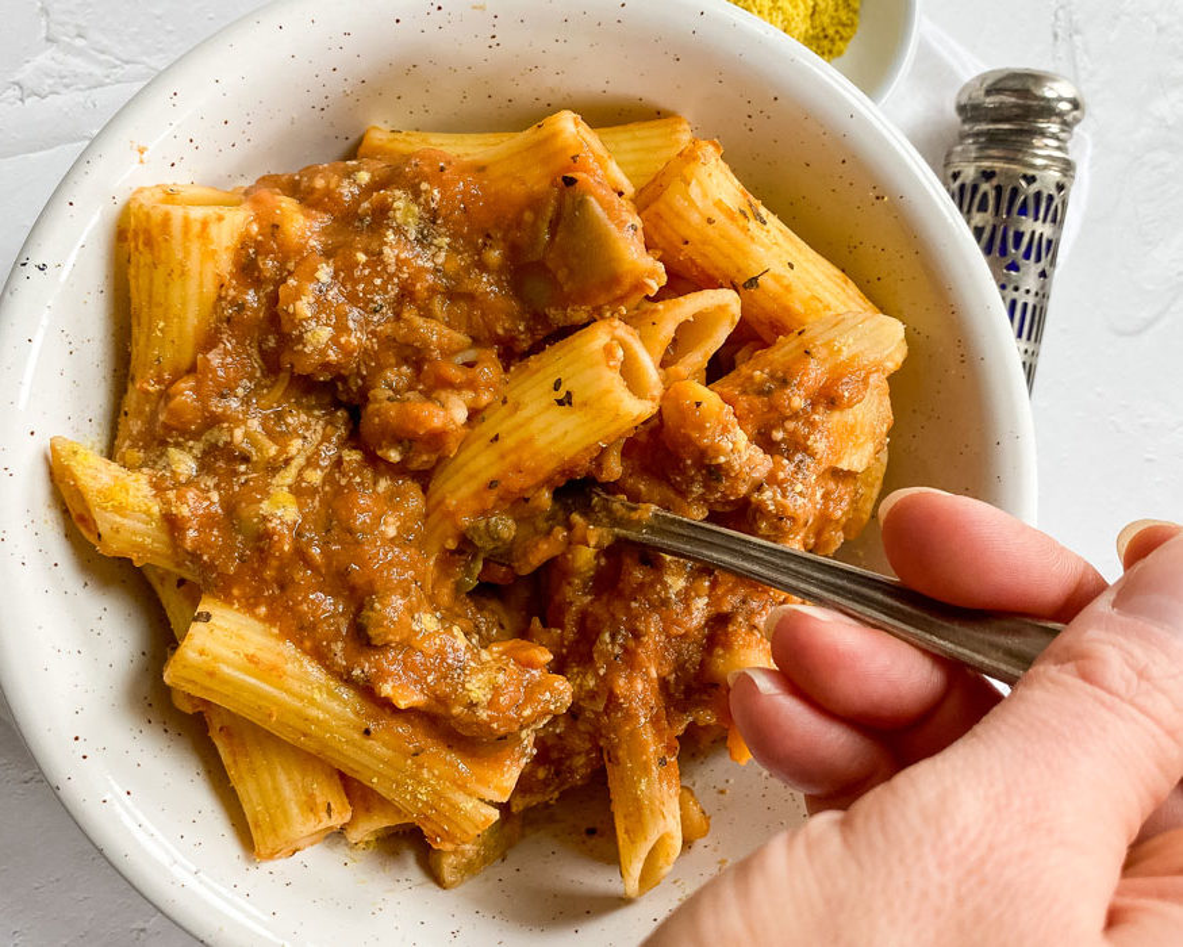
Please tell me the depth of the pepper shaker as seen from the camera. 11.9 inches
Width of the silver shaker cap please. 0.9 inches
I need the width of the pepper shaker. 0.9 inches
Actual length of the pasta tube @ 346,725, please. 1.9 inches
